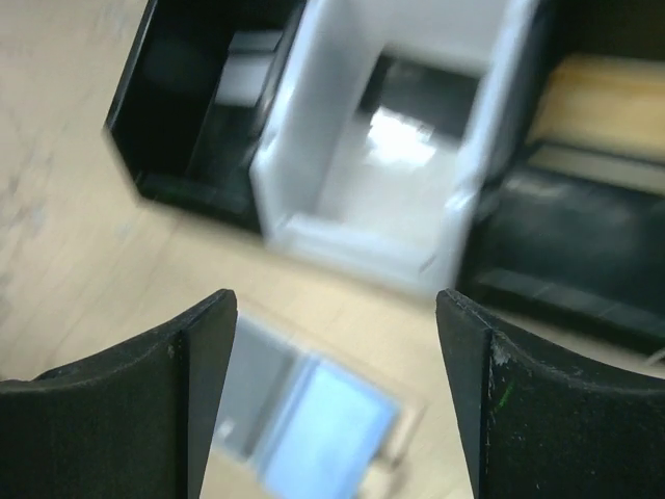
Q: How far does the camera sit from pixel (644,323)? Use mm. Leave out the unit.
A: 196
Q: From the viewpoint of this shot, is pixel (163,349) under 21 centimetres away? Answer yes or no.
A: yes
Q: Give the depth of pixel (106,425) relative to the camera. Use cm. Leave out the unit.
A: 6.7
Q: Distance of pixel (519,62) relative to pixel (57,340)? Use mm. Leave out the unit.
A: 415
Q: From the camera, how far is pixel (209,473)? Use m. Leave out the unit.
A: 0.301
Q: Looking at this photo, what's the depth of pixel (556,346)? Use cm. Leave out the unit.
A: 9.2
